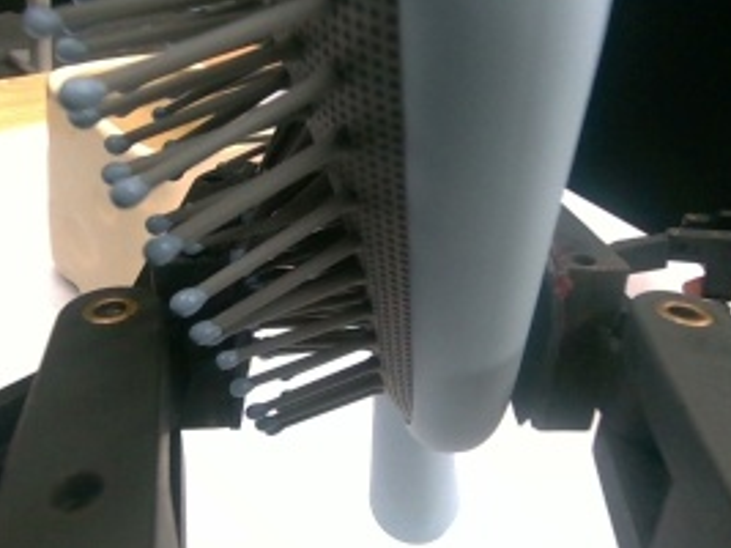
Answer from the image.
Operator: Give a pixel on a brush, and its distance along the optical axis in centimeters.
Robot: (466, 132), 5 cm
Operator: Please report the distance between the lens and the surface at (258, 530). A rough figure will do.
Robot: about 24 cm
